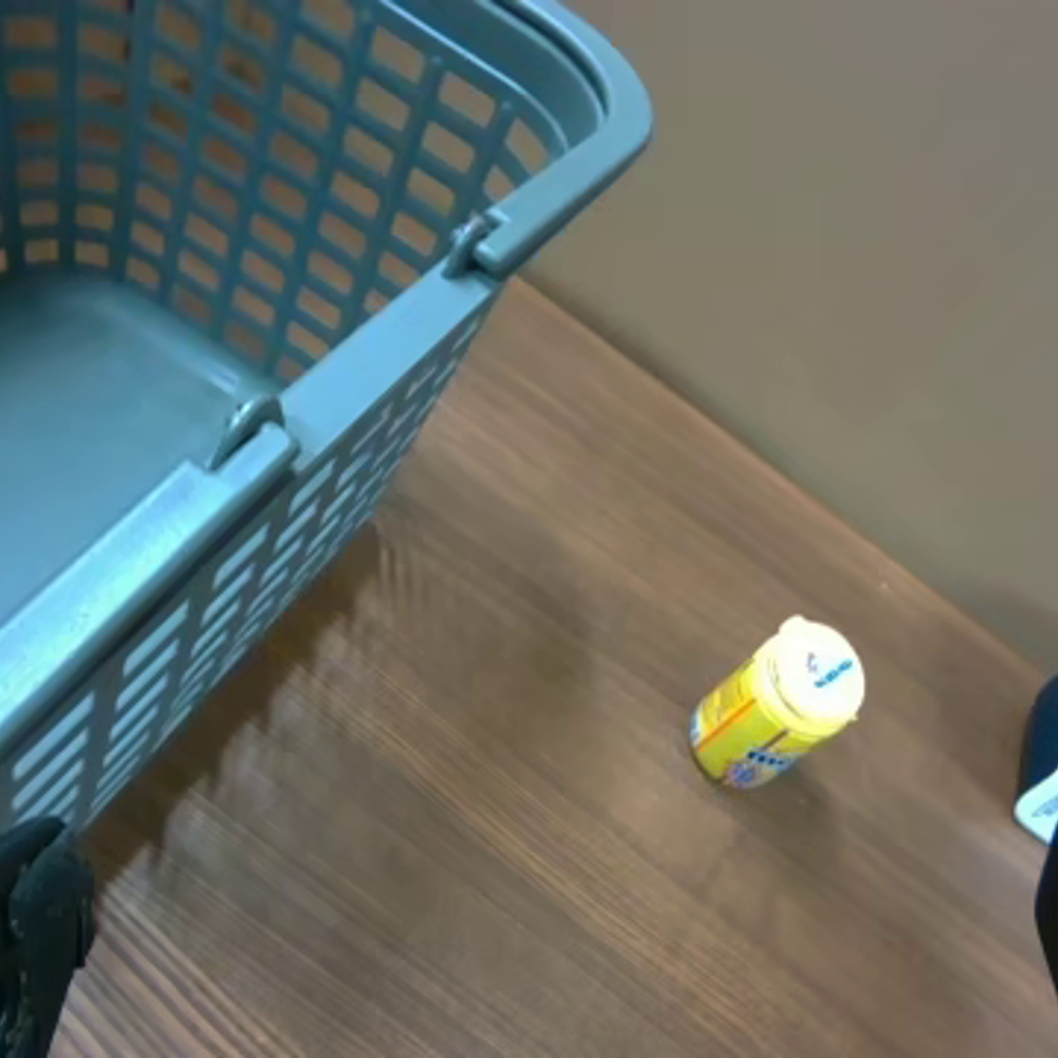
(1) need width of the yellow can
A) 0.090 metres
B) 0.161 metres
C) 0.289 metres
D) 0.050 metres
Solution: D)
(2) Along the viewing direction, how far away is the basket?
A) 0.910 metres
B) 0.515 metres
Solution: B)
